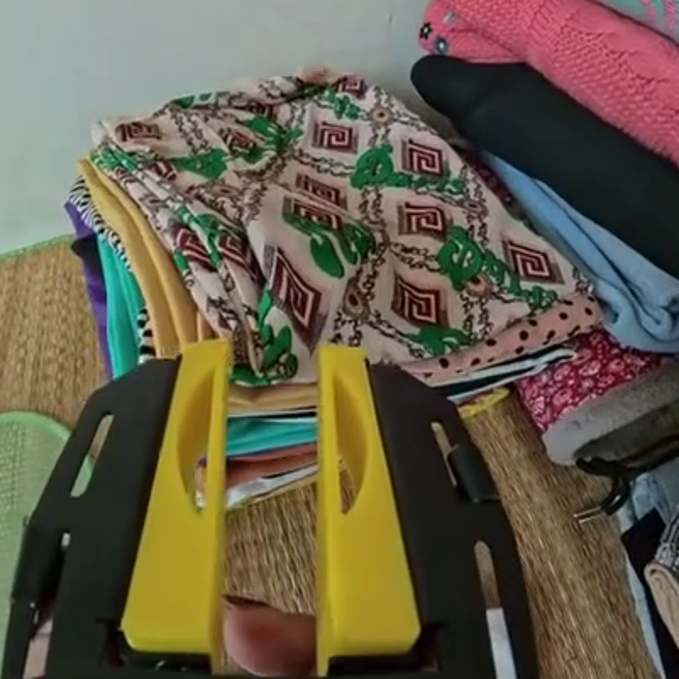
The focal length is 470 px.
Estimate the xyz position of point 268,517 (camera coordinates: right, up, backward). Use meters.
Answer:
(-0.061, -0.158, -0.395)

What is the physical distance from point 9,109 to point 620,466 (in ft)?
2.512

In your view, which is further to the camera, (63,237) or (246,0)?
(63,237)

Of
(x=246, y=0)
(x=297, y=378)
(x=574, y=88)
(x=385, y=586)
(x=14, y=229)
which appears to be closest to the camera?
(x=385, y=586)

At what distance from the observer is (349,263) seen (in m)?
0.298

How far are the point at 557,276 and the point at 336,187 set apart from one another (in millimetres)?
201

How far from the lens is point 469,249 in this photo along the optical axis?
368mm

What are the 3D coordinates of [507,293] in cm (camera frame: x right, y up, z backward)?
(12.6, 3.4, -34.3)

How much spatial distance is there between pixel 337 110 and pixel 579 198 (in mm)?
261

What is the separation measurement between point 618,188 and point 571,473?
26.3 cm

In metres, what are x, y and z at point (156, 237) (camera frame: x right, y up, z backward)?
(-0.116, 0.066, -0.282)

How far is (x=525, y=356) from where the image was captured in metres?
0.346

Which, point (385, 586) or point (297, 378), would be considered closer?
point (385, 586)

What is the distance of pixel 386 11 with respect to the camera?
0.526m

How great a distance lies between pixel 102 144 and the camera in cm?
36.8

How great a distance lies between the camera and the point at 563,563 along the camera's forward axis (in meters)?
0.367

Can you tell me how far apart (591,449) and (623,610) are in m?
0.149

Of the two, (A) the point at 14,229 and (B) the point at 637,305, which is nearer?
(B) the point at 637,305

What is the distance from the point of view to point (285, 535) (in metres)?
0.386

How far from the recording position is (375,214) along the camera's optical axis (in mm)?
386

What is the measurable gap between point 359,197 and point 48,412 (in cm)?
39.3

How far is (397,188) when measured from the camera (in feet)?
1.353

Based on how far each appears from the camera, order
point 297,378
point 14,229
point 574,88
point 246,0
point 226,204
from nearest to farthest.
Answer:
point 297,378
point 226,204
point 574,88
point 246,0
point 14,229
